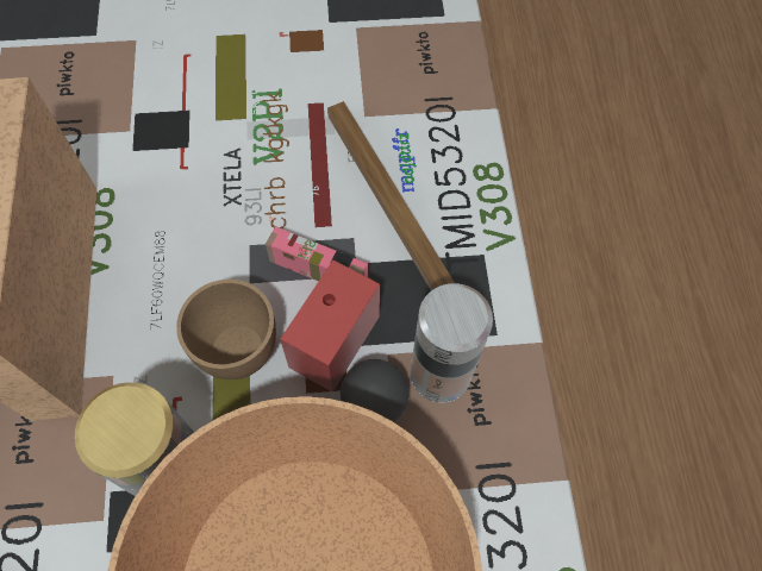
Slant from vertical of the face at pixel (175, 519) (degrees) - 11°
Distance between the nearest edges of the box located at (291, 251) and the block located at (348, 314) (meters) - 0.005 m
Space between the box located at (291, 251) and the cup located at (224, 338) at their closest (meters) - 0.052 m
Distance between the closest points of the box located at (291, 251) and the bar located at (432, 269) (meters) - 0.047 m
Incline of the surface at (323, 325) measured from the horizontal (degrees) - 0°
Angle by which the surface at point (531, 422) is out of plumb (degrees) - 90°
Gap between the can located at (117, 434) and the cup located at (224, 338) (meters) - 0.041 m
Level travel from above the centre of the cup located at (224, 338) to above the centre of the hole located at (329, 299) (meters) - 0.085 m
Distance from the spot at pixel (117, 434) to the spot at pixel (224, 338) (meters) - 0.172 m
